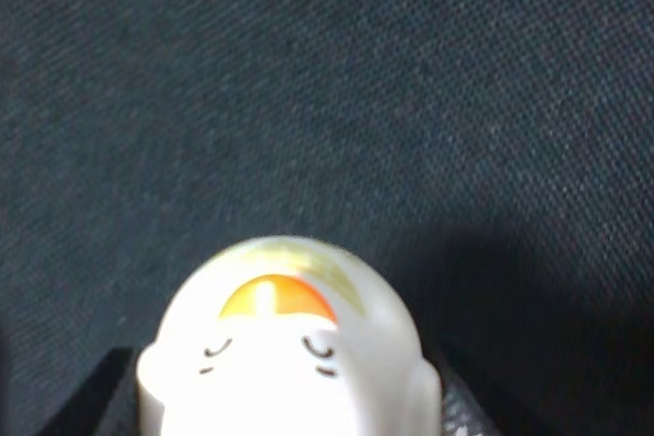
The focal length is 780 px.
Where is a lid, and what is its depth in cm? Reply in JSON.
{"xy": [288, 386], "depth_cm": 9.1}
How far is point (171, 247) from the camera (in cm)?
20.1
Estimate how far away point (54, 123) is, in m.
0.197
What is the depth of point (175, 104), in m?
0.194
